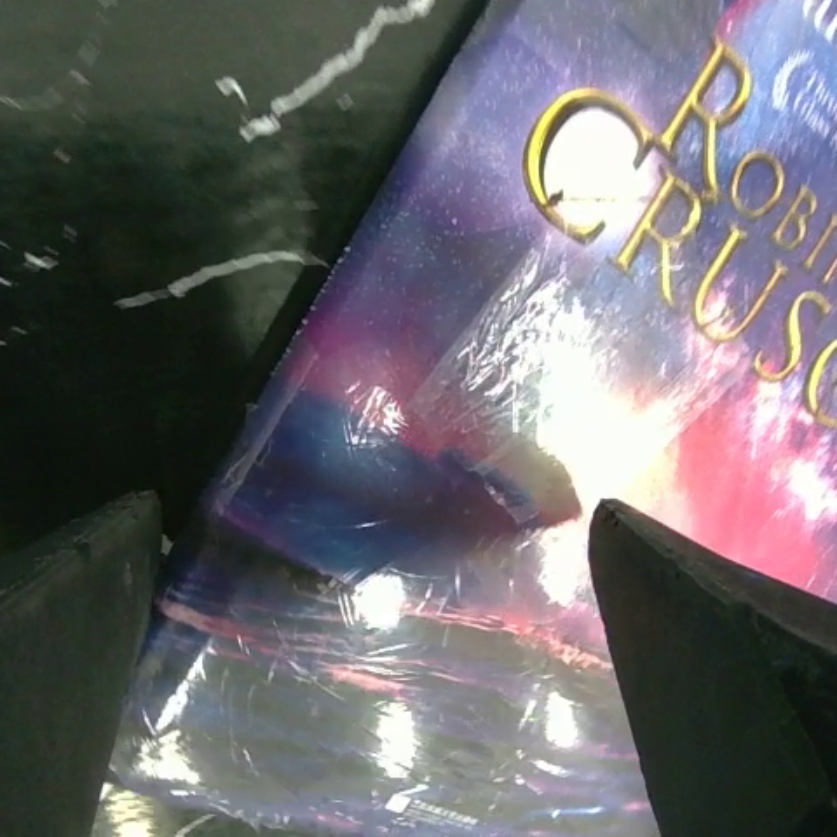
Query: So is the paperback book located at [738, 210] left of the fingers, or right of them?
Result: The paperback book located at [738, 210]? right.
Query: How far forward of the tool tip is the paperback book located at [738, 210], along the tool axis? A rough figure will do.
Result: Approximately 2 in.
